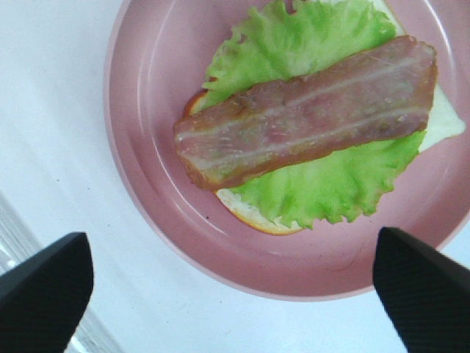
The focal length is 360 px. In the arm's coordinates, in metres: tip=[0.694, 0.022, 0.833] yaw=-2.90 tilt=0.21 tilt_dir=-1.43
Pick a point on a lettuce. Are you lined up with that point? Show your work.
Lettuce: at (275, 44)
Going straight down, the gripper lands at: (227, 197)
Error right in the image ~ 0.022 m
Error up in the image ~ 0.080 m
Image right, in the arm's axes = (cos(yaw), sin(yaw)) = (cos(-2.90), sin(-2.90)) = (-0.971, -0.239)
Image up, in the arm's axes = (-sin(yaw), cos(yaw)) = (0.239, -0.971)
Move = error right * image right + error up * image up = 0.022 * (-0.971, -0.239) + 0.080 * (0.239, -0.971) = (-0.002, -0.083) m
Target = tip + move = (0.694, 0.022) + (-0.002, -0.083) = (0.692, -0.061) m
Length of the move = sqrt((-0.002)**2 + (-0.083)**2) = 0.083 m
Lined up (within 0.02 m)? 0.083 >= 0.02, so no
